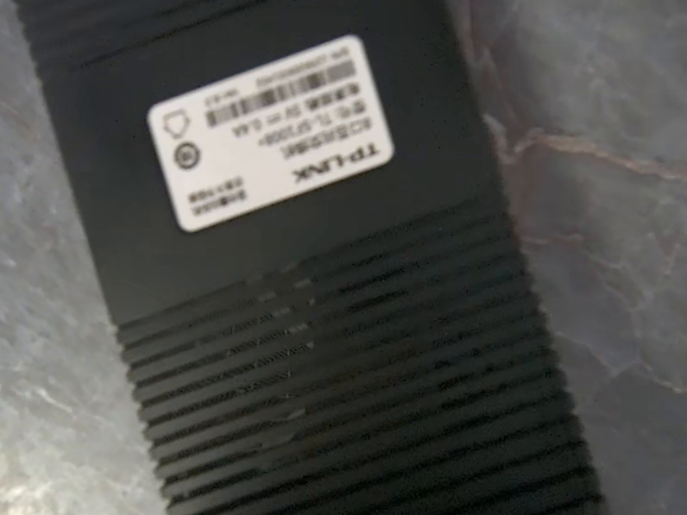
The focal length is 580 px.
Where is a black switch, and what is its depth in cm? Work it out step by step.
Pixel: (287, 161)
Opposite edges: (85, 225), (476, 106)
Apparent span = sqrt((476 - 85)^2 + (225 - 106)^2) = 409 px
Real span ≈ 6.5 cm
Distance = focal length * real span / apparent span = 580 * 6.5 / 409 = 9.2 cm
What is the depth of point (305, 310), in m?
0.09
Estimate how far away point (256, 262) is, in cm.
9.3
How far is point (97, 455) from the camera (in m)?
0.12
